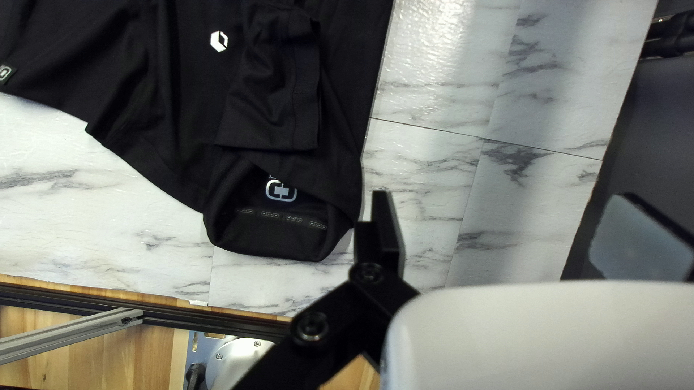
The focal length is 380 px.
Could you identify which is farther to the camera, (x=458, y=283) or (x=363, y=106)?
(x=458, y=283)

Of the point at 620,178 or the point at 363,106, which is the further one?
the point at 620,178

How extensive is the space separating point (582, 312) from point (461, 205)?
16.97 inches

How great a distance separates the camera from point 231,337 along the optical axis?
51.0cm

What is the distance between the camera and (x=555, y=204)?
492mm

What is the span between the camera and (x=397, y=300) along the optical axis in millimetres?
93

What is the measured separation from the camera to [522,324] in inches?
2.71

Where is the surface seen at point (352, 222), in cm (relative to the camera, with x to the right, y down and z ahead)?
(1.7, 3.2, 47.0)

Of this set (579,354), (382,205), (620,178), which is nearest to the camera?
(579,354)

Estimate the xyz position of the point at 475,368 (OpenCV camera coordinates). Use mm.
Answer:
(22, 28, 63)

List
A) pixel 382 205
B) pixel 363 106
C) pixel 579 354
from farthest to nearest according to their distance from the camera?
pixel 363 106, pixel 382 205, pixel 579 354

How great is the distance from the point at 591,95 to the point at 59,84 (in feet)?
2.01

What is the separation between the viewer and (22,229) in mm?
466

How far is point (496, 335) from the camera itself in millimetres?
67

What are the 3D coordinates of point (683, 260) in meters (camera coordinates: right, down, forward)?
(0.099, 0.018, 0.110)

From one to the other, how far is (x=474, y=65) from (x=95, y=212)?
1.594 feet

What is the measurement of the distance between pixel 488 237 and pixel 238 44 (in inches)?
15.26

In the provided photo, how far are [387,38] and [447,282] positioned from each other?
31.9 cm

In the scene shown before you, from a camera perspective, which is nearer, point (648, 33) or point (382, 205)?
point (382, 205)

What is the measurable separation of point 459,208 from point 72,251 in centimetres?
49.1

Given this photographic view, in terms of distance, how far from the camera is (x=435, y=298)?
7.5 cm

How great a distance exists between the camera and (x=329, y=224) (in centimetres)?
45.4

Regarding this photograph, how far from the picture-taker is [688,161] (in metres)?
0.42
